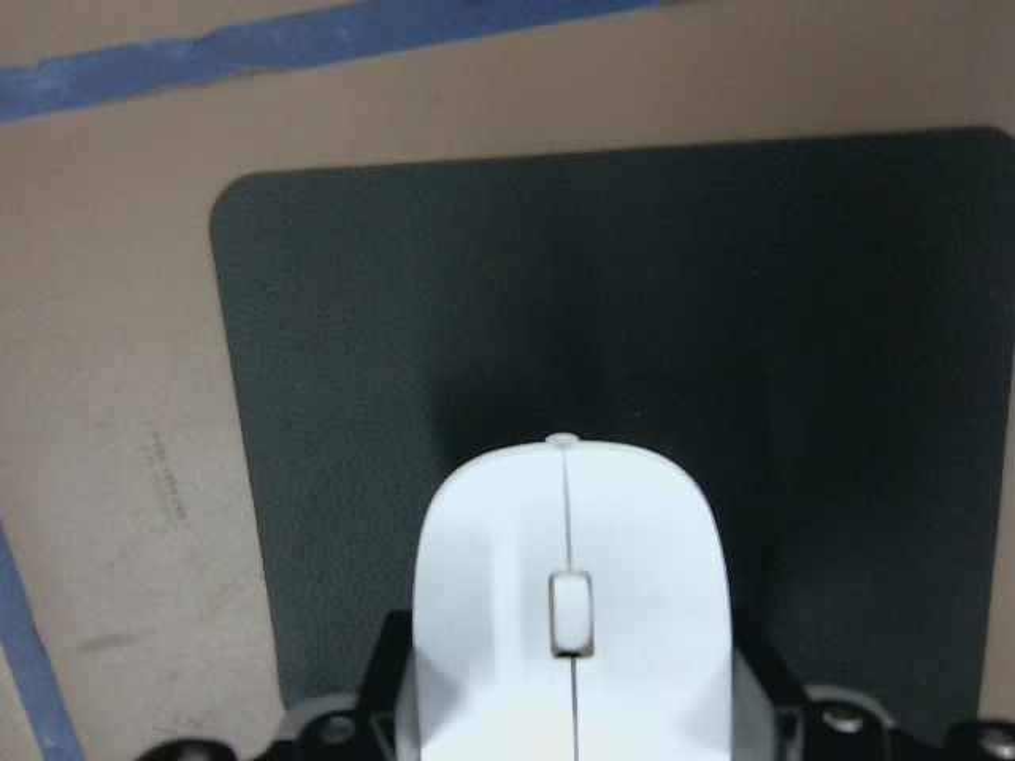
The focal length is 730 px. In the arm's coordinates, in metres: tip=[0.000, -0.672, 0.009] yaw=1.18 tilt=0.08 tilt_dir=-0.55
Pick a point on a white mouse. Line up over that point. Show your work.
White mouse: at (573, 638)
Where the gripper would land: (566, 650)
Gap right in the image ≈ -0.001 m
Gap up in the image ≈ 0.020 m
Image right, in the arm's axes = (cos(yaw), sin(yaw)) = (cos(1.18), sin(1.18)) = (0.381, 0.925)
Image up, in the arm's axes = (-sin(yaw), cos(yaw)) = (-0.925, 0.381)
Move = gap right · image right + gap up · image up = -0.001 · (0.381, 0.925) + 0.020 · (-0.925, 0.381) = (-0.019, 0.007) m
Target = tip + move = (0.000, -0.672) + (-0.019, 0.007) = (-0.019, -0.665) m
Length of the move = √((-0.019)² + 0.007²) = 0.02025 m
Lined up before moving (within 0.02 m)? 0.02025 ≥ 0.02, so no
